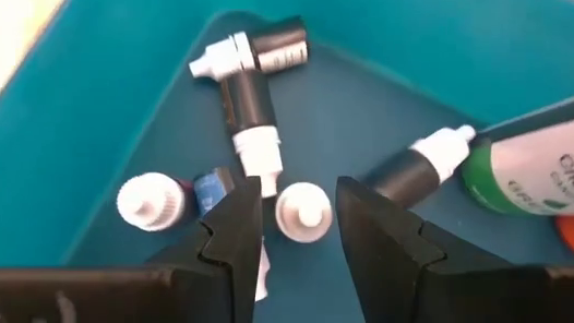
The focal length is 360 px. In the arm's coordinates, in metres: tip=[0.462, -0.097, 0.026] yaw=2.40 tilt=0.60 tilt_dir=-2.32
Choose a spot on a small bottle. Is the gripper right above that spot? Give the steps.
Small bottle: pixel (267, 49)
Spot straight below the gripper: (298, 189)
Offset right in the picture ≈ -0.010 m
Offset up in the picture ≈ 0.055 m
Picture right, in the arm's axes = (cos(yaw), sin(yaw)) = (cos(2.40), sin(2.40)) = (-0.737, 0.675)
Picture up, in the arm's axes = (-sin(yaw), cos(yaw)) = (-0.675, -0.737)
Move = offset right × picture right + offset up × picture up = -0.010 × (-0.737, 0.675) + 0.055 × (-0.675, -0.737) = (-0.030, -0.047) m
Target = tip + move = (0.462, -0.097) + (-0.030, -0.047) = (0.432, -0.144) m
Distance to move = √((-0.030)² + (-0.047)²) = 0.056 m
Lined up (within 0.02 m)? 0.056 ≥ 0.02, so no
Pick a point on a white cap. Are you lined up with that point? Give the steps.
White cap: pixel (151, 193)
Spot straight below the gripper: (298, 189)
Offset right in the picture ≈ -0.043 m
Offset up in the picture ≈ -0.002 m
Picture right, in the arm's axes = (cos(yaw), sin(yaw)) = (cos(2.40), sin(2.40)) = (-0.737, 0.675)
Picture up, in the arm's axes = (-sin(yaw), cos(yaw)) = (-0.675, -0.737)
Move = offset right × picture right + offset up × picture up = -0.043 × (-0.737, 0.675) + (-0.002) × (-0.675, -0.737) = (0.033, -0.028) m
Target = tip + move = (0.462, -0.097) + (0.033, -0.028) = (0.495, -0.125) m
Distance to move = √(0.033² + (-0.028)²) = 0.043 m
Lined up (within 0.02 m)? 0.043 ≥ 0.02, so no
